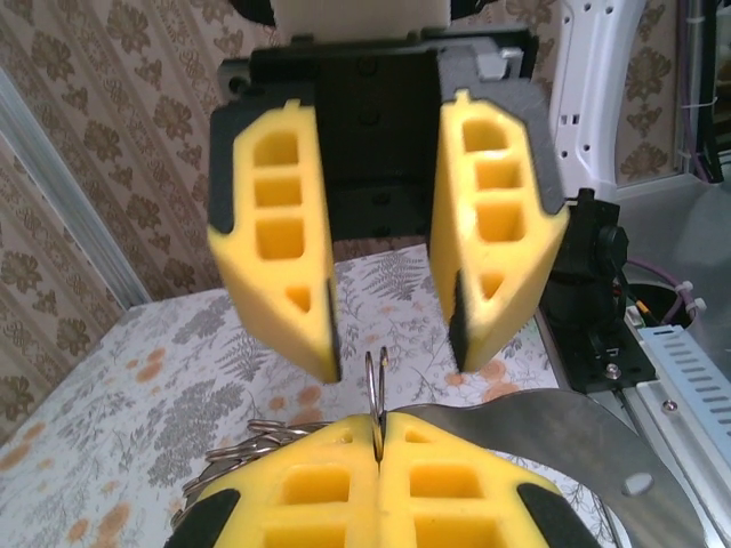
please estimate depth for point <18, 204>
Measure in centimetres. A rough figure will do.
72
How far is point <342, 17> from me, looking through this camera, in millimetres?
130
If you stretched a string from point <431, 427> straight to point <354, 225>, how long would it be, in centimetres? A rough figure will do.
9
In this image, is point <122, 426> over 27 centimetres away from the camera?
yes
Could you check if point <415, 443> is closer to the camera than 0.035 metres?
no
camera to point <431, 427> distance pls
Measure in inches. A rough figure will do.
3
